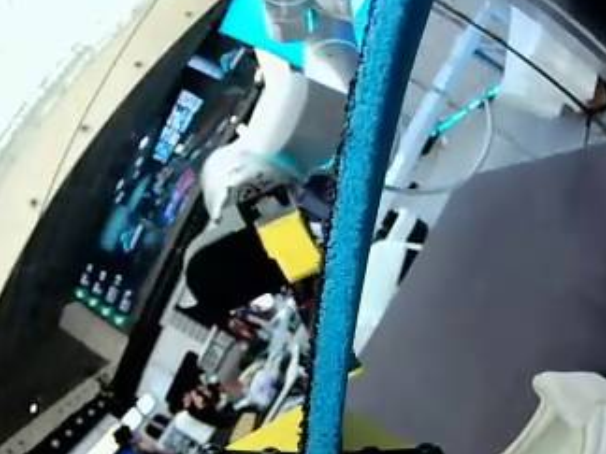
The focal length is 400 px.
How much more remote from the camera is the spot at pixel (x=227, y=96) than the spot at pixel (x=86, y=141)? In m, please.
0.97 m.

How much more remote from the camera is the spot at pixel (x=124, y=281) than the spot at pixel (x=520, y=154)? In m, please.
3.62 m.

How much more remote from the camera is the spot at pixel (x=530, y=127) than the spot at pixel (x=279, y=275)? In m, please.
1.97 m.

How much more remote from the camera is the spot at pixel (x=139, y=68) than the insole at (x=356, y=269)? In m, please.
5.30 m.

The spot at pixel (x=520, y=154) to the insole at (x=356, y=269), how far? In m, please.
~2.83 m

